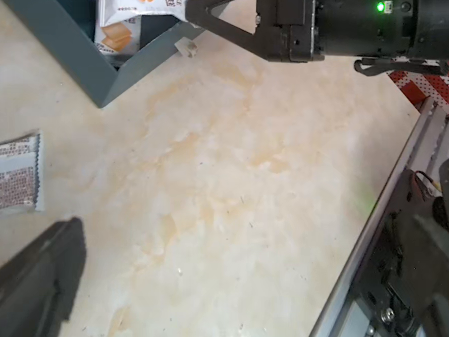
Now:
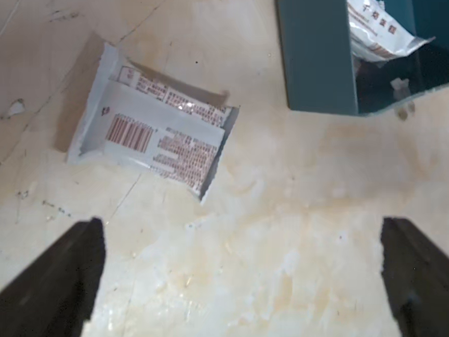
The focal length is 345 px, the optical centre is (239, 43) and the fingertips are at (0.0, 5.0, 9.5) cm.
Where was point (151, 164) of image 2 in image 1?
out of view
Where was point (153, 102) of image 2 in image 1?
out of view
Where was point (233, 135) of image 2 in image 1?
[50, 152]
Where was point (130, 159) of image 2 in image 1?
out of view
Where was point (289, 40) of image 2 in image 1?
[65, 64]
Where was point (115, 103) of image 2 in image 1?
out of view
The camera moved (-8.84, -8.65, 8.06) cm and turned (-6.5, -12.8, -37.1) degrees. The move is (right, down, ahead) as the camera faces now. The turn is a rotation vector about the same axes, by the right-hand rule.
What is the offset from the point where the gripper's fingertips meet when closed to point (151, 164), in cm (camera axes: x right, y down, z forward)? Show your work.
Match in image 1: out of view, so can't triangulate
Depth ≈ 16.8 cm
Right of the camera ≈ -4.3 cm
Down from the camera ≈ 5.6 cm
From the fingertips = (right, down, depth) - fingertips = (-4.3, 5.6, 16.8) - (0.0, 5.0, 9.5) = (-4.3, 0.6, 7.3) cm
If I closed now, would that point be between the fingertips? no
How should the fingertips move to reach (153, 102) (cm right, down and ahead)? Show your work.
Match in image 1: out of view, so can't triangulate
Depth ≈ 17.3 cm
Right of the camera ≈ -4.3 cm
Down from the camera ≈ 2.8 cm
From the fingertips = (right, down, depth) - fingertips = (-4.3, 2.8, 17.3) - (0.0, 5.0, 9.5) = (-4.3, -2.2, 7.8) cm
If I closed now, would that point be between the fingertips? no
